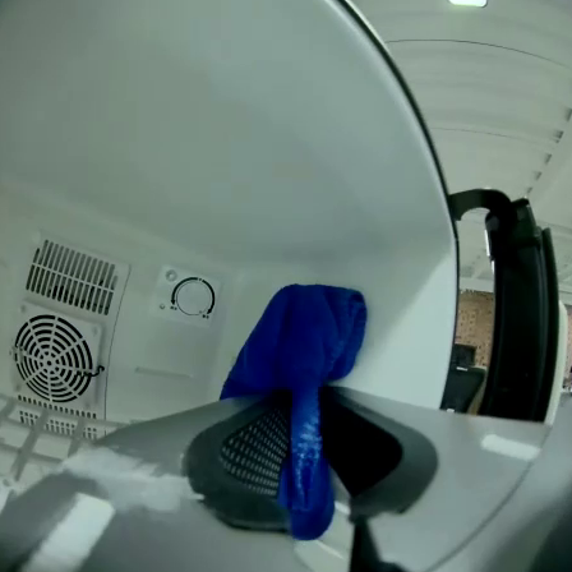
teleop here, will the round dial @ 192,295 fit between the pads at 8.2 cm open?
Yes
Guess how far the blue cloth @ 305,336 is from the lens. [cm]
11
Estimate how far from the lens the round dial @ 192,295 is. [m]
0.19
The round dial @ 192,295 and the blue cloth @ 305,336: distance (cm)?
14
